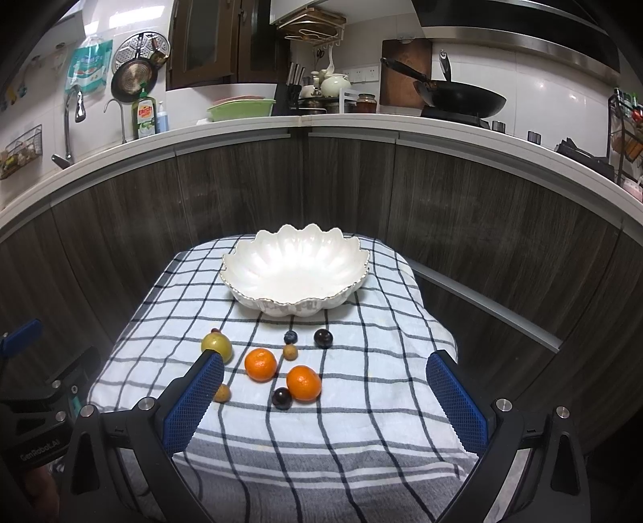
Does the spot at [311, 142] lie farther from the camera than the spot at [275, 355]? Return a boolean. true
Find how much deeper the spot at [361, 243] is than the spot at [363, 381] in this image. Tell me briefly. It's 319 millimeters deeper.
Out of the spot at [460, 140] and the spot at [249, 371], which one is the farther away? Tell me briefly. The spot at [460, 140] is deeper.
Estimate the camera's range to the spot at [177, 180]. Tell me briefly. It's about 565 millimeters away.
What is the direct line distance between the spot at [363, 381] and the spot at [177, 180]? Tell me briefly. Looks like 669 millimeters.
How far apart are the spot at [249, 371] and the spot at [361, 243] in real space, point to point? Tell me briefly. 438 millimeters or so.
